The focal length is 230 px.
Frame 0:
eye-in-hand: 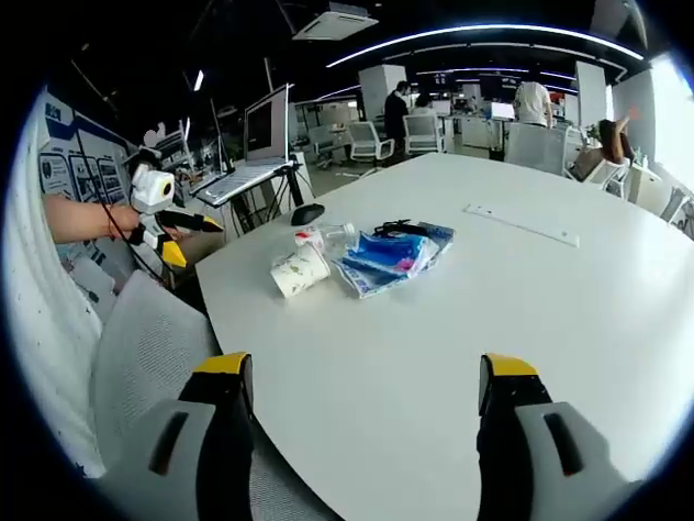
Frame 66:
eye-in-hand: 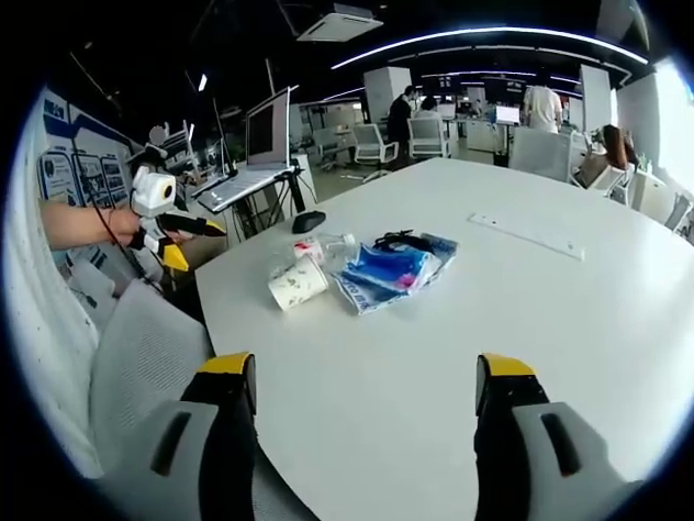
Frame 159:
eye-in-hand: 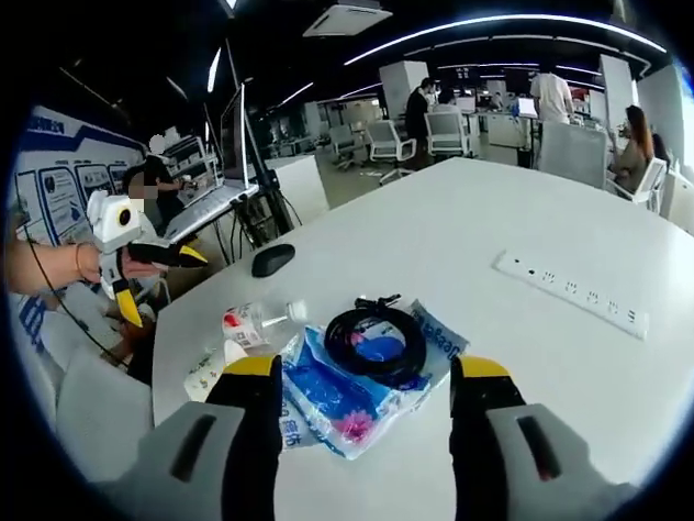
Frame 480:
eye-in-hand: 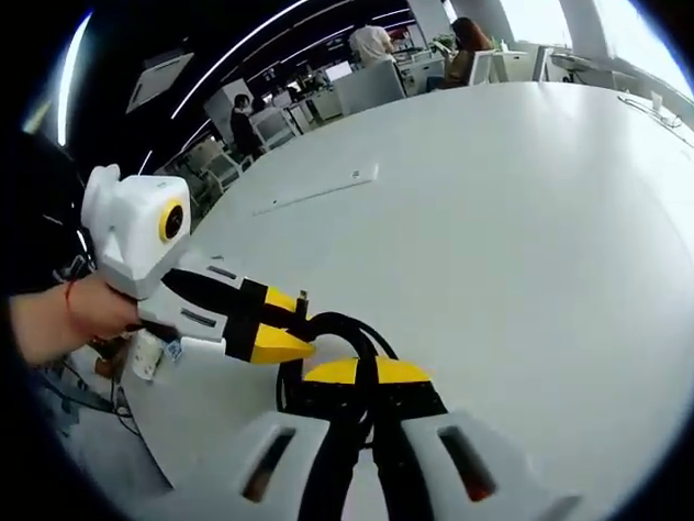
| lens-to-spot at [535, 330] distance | 12.1 cm |
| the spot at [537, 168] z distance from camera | 21.0 cm |
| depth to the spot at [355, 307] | 21.4 cm |
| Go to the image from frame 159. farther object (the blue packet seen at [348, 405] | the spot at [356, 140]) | The spot at [356, 140] |
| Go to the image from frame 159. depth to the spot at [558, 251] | 26.9 cm |
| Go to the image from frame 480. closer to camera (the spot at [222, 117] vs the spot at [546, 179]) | The spot at [546, 179] |
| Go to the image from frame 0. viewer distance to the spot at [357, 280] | 34.7 cm |
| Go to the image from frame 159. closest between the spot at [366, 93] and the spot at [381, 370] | The spot at [381, 370] |
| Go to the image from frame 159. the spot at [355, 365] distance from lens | 20.2 cm |
